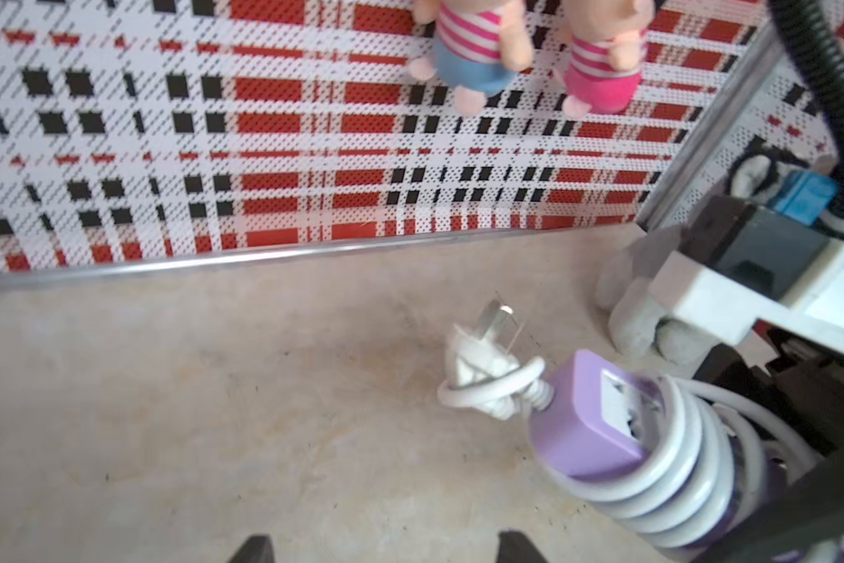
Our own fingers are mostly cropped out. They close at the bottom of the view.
Work out how far the gripper fingertips are from the plug at pixel (479,351). -> 101 mm
